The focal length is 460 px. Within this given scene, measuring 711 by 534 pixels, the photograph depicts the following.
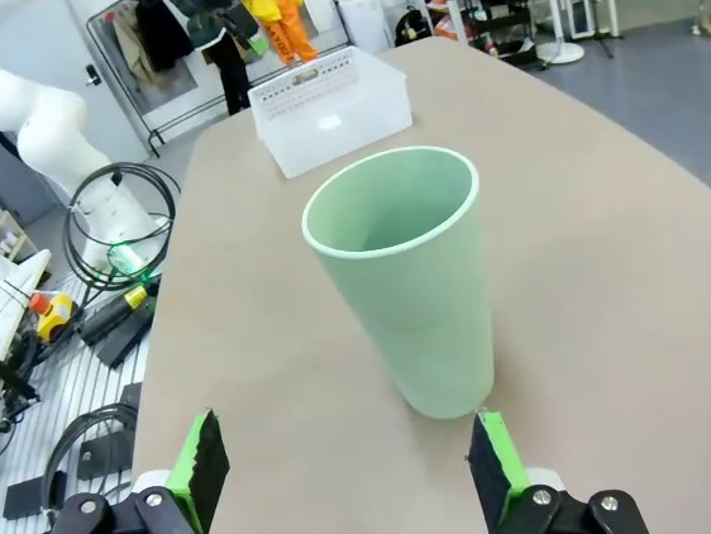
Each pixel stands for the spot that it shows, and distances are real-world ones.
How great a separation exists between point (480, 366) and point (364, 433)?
0.098 m

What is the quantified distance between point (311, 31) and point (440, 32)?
50.34 inches

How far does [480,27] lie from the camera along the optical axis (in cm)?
255.2

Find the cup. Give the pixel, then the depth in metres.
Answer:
(413,287), 0.198 metres

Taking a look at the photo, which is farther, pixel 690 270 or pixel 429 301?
pixel 690 270

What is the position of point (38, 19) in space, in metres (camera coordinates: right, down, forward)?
(-2.626, -2.130, 2.803)

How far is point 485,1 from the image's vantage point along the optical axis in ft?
8.310

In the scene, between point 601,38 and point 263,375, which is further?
point 601,38

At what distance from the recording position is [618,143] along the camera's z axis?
1.471 ft

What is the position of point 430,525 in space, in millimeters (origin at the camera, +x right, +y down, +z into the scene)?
(46, 153, 241)

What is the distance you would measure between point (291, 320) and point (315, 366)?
0.063m

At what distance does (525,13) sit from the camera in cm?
250.9

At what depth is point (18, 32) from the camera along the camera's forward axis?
2.799 meters

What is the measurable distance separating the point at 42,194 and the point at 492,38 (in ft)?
14.182

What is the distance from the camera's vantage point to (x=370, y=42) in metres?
3.586

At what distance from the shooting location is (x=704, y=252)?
30.9cm

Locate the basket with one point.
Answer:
(332, 96)

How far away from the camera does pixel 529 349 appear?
310mm
